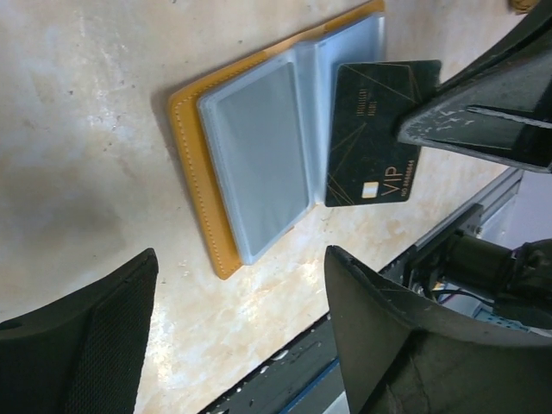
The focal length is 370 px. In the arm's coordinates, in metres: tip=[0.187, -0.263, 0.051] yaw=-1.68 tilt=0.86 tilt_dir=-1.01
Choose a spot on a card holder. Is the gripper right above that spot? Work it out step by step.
Card holder: at (266, 111)
Spot straight below the gripper: (185, 224)
Gap right in the image ≈ 0.039 m
Gap up in the image ≈ 0.051 m
Image right, in the arm's axes = (cos(yaw), sin(yaw)) = (cos(-1.68), sin(-1.68)) = (-0.109, -0.994)
Image up, in the arm's axes = (-sin(yaw), cos(yaw)) = (0.994, -0.109)
Move = gap right × image right + gap up × image up = 0.039 × (-0.109, -0.994) + 0.051 × (0.994, -0.109) = (0.046, -0.044) m
Target = tip + move = (0.187, -0.263) + (0.046, -0.044) = (0.233, -0.307) m
Length of the move = √(0.046² + (-0.044)²) = 0.064 m
Lined up (within 0.02 m)? 0.064 ≥ 0.02, so no
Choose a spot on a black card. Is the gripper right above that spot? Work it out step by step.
Black card: at (385, 88)
Spot straight below the gripper: (185, 224)
Gap right in the image ≈ 0.104 m
Gap up in the image ≈ 0.060 m
Image right, in the arm's axes = (cos(yaw), sin(yaw)) = (cos(-1.68), sin(-1.68)) = (-0.109, -0.994)
Image up, in the arm's axes = (-sin(yaw), cos(yaw)) = (0.994, -0.109)
Move = gap right × image right + gap up × image up = 0.104 × (-0.109, -0.994) + 0.060 × (0.994, -0.109) = (0.048, -0.110) m
Target = tip + move = (0.187, -0.263) + (0.048, -0.110) = (0.235, -0.373) m
Length of the move = √(0.048² + (-0.110)²) = 0.120 m
Lined up (within 0.02 m)? 0.120 ≥ 0.02, so no
